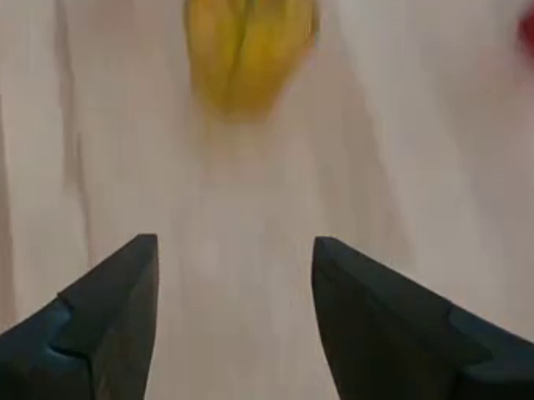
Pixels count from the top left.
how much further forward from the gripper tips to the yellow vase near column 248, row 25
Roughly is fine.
about 0.16m
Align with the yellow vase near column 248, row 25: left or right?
right
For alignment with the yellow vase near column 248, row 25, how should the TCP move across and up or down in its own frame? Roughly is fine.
right 0.02m / up 0.03m
